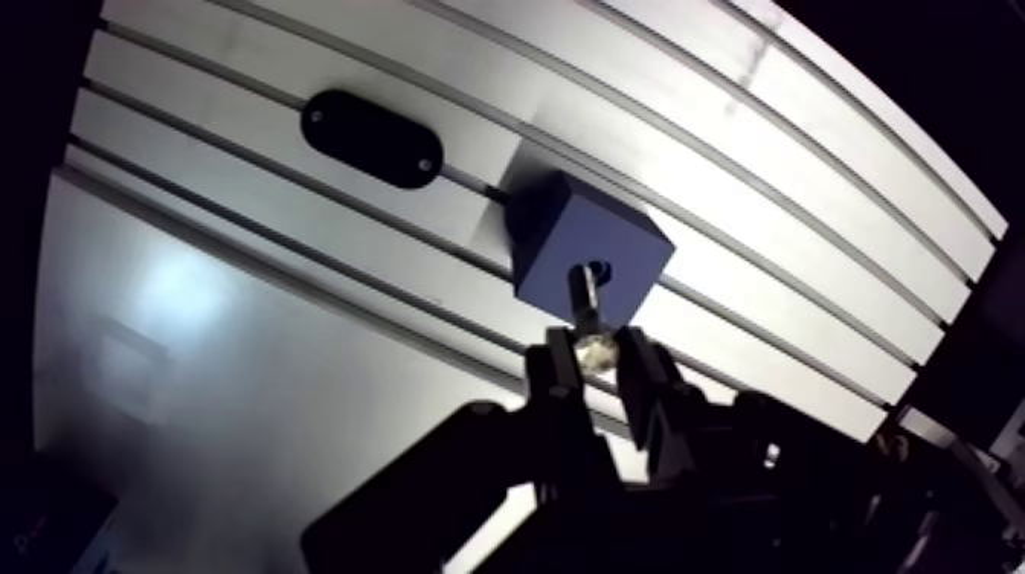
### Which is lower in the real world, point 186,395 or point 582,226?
point 186,395

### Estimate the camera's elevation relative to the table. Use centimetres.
40.0

